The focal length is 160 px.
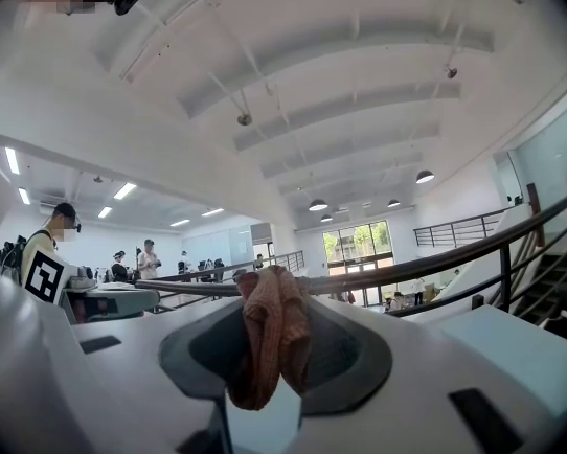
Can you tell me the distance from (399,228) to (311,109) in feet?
18.59

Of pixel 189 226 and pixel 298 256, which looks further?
pixel 298 256

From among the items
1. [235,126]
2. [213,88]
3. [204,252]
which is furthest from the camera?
[204,252]

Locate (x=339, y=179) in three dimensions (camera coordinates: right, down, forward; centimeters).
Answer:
(187.7, -157.2, 496.7)

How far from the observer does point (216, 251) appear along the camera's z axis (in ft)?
17.48

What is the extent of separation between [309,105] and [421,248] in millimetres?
6594

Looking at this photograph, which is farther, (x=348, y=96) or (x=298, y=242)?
(x=298, y=242)

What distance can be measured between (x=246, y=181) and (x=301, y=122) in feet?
6.16

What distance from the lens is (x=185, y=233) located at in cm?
565.3

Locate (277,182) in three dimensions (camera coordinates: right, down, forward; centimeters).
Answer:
(-18.7, -149.3, 513.5)

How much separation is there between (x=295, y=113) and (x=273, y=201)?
2.76m

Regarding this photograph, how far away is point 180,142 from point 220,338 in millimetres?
2908

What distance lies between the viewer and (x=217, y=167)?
281.5 centimetres

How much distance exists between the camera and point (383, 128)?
3.20 meters

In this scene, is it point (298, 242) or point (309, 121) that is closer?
point (309, 121)

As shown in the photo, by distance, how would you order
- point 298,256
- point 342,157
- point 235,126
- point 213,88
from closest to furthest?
point 213,88, point 235,126, point 342,157, point 298,256

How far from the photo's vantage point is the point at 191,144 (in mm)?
2254

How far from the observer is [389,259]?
5.84m

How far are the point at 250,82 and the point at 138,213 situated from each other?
18.321ft

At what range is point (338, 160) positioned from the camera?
4.32 metres

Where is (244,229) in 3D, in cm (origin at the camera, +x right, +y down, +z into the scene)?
(-139.6, 9.9, 548.8)

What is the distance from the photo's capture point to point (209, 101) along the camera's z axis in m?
1.93

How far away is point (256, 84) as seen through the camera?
75.39 inches
